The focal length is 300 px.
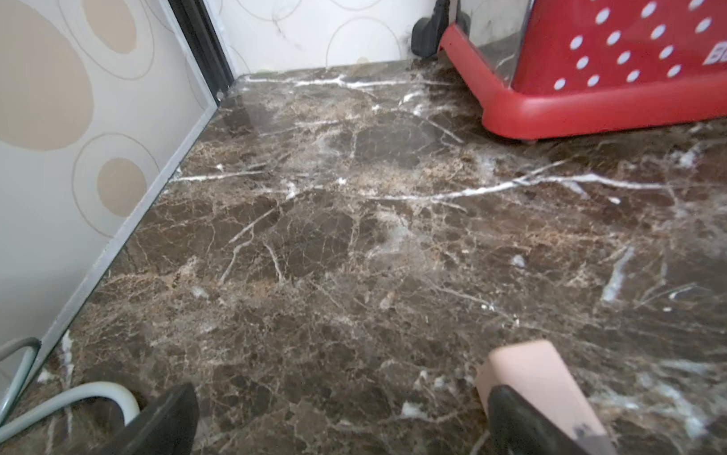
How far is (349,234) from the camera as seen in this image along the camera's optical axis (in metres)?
0.216

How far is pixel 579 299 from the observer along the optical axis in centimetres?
17.5

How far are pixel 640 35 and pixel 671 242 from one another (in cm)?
11.6

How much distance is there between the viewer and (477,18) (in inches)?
10.68

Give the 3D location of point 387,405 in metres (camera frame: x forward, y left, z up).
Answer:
(0.149, -0.011, -0.083)

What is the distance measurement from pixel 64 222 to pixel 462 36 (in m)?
0.403

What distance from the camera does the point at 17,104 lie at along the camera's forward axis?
212mm

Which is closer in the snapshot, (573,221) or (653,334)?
(653,334)

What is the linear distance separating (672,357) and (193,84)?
0.520m

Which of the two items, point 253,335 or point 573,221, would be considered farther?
point 573,221

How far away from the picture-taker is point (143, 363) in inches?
6.72

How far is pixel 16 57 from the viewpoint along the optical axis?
0.211m

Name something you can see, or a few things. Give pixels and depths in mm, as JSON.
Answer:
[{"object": "pink block", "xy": [527, 376], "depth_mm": 117}]

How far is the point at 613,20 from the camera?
186 mm

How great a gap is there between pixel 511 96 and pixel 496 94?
11 millimetres

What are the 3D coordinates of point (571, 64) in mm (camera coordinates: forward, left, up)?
(203, -131, 97)

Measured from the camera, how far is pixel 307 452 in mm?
139

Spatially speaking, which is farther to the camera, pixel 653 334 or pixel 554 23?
pixel 554 23
